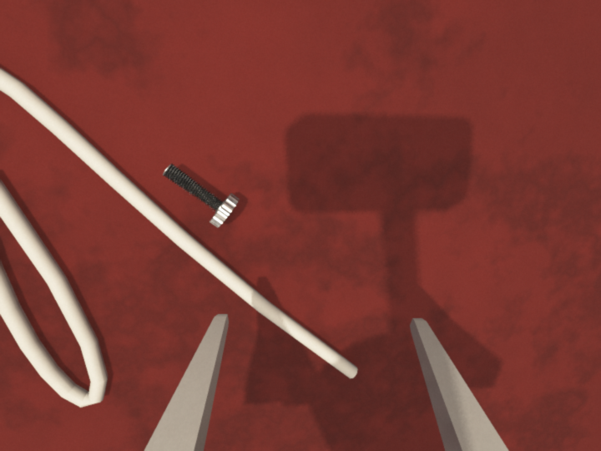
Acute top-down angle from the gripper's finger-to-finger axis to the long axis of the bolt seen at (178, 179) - 37 deg
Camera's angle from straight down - 16 deg
